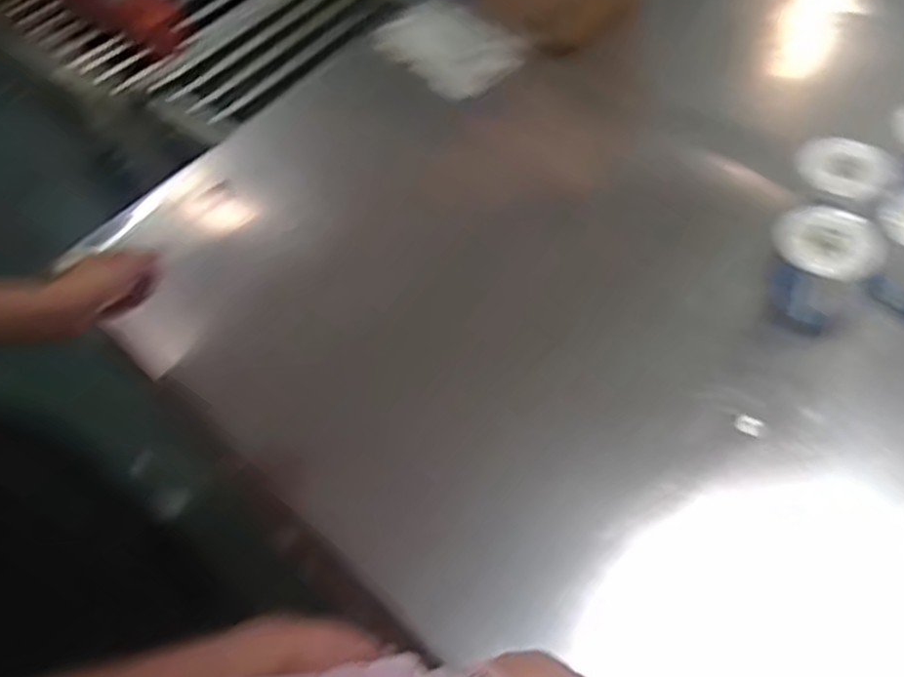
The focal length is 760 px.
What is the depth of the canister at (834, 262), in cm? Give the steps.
Edge pixels: (820, 204), (820, 333)
Physical size ~ 15.9 cm
Size in pixels = 333 - 204 = 129 px
Distance = focal length * physical size / size in pixels = 760 * 15.9 / 129 = 93.7 cm
